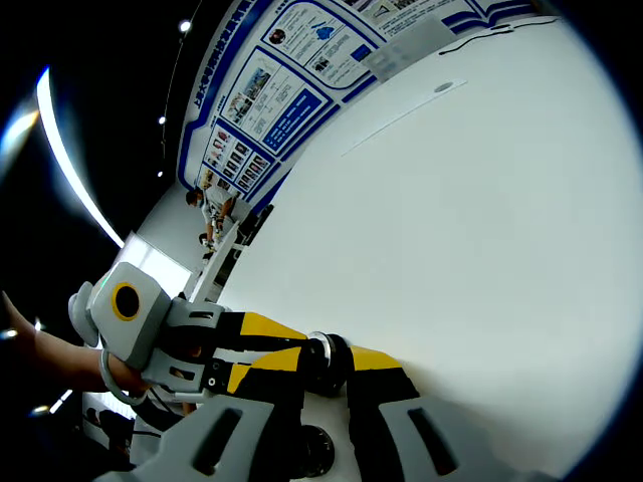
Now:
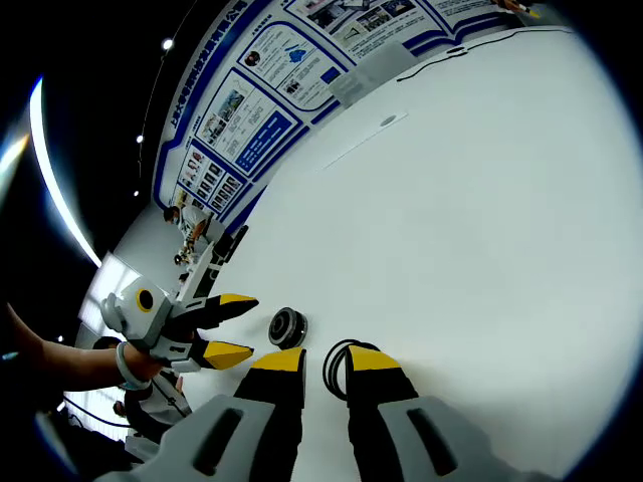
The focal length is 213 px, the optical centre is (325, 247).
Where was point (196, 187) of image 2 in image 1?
[222, 166]
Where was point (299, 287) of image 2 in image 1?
[336, 297]
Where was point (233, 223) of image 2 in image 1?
[260, 202]
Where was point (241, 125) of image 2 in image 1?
[268, 103]
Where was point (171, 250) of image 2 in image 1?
[197, 229]
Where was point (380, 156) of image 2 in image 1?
[441, 123]
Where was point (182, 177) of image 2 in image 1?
[207, 156]
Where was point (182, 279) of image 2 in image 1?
[206, 258]
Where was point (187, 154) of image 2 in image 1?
[212, 133]
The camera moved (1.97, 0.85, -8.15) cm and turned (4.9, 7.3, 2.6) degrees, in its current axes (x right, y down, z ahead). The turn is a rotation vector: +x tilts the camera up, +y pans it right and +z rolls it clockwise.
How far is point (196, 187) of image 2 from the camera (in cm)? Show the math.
Same point in image 1: (222, 166)
Lens distortion: too large to triangulate
Depth ≈ 304.8 cm
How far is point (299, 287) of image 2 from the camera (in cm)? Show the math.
Same point in image 1: (336, 297)
Lens distortion: small
With the camera's turn undone = (336, 297) rotated by (-4.9, -7.3, -2.6) degrees = (311, 317)
Disparity in y = 317 − 287 = 30 px
Pixels from centre = 317 − 247 = 70 px
Depth = (focal length × move down − pixels from centre × move ahead) / disparity = (213 × 0.85 − 70 × (-8.15)) / 30 = (181.05 − (-570.5)) / 30 = 751.55 / 30 = 25.1 cm
